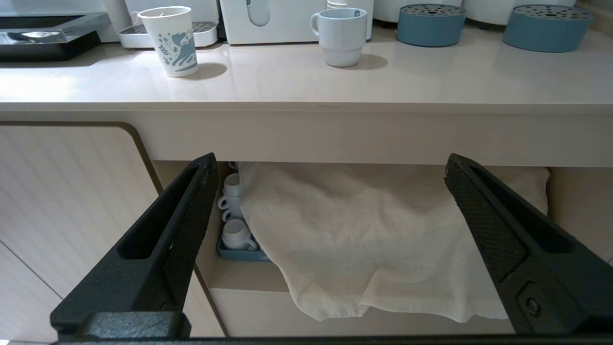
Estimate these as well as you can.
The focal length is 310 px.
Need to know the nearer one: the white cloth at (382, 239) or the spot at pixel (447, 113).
The spot at pixel (447, 113)

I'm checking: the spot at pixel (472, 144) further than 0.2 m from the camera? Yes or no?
Yes

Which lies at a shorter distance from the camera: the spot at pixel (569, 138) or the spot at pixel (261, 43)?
The spot at pixel (569, 138)

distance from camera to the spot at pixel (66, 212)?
About 0.592 m

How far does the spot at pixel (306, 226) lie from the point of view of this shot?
About 0.723 m

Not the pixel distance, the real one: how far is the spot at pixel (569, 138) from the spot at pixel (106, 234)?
About 0.808 m

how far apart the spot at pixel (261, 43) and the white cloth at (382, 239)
About 0.494 m

